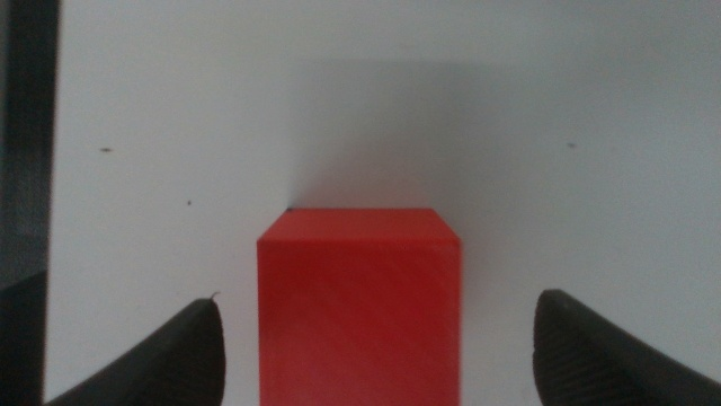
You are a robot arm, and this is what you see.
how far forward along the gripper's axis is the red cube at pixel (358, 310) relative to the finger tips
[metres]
0.007 metres

